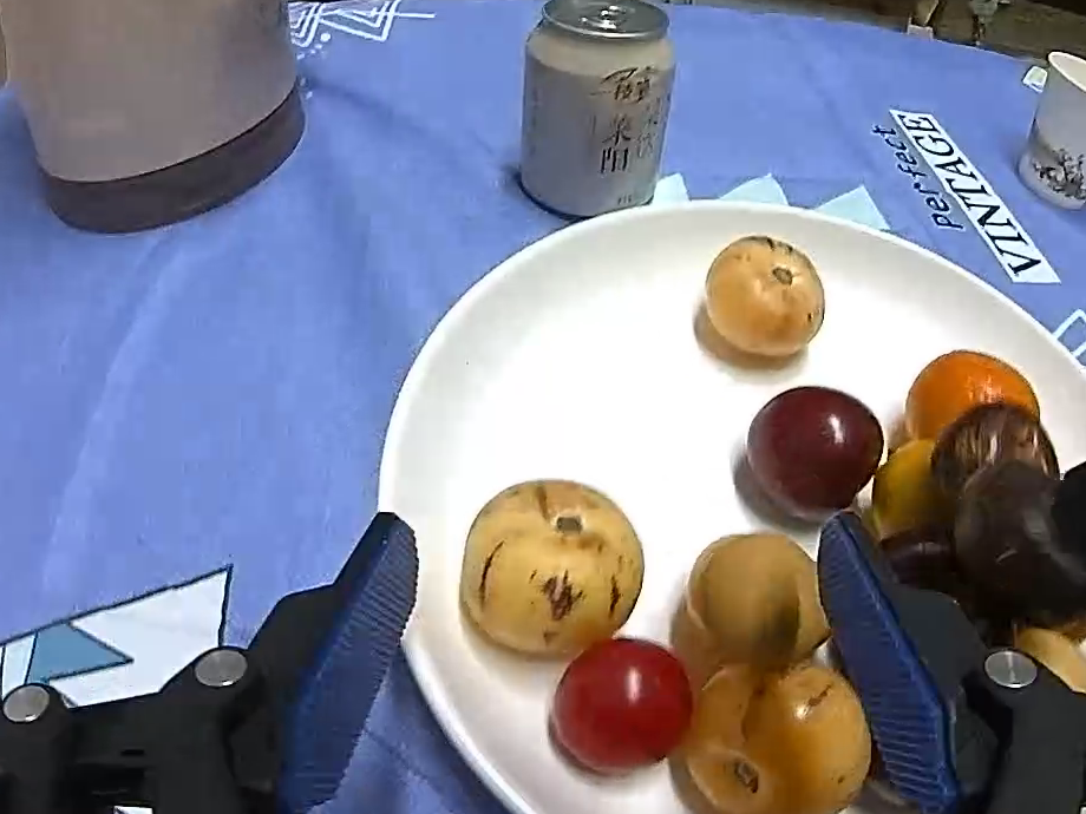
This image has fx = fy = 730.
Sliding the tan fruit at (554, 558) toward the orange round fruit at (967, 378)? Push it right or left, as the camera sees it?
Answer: right
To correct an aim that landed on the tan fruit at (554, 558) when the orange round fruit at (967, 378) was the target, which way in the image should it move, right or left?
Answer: right
